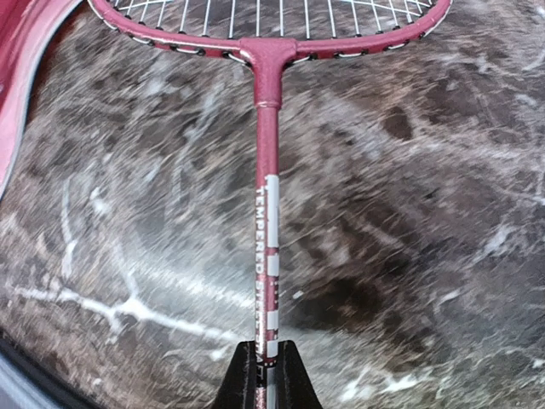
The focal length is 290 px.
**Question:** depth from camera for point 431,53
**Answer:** Along the camera's viewing axis, point 431,53 is 11.7 cm out.

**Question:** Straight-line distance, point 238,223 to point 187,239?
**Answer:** The distance from point 238,223 to point 187,239 is 3.0 cm.

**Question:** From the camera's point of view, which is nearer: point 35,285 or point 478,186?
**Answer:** Of point 35,285 and point 478,186, the shallower in depth is point 478,186.

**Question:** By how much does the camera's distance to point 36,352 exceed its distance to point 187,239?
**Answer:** Compared with point 187,239, point 36,352 is farther from the lens by 4.6 cm.

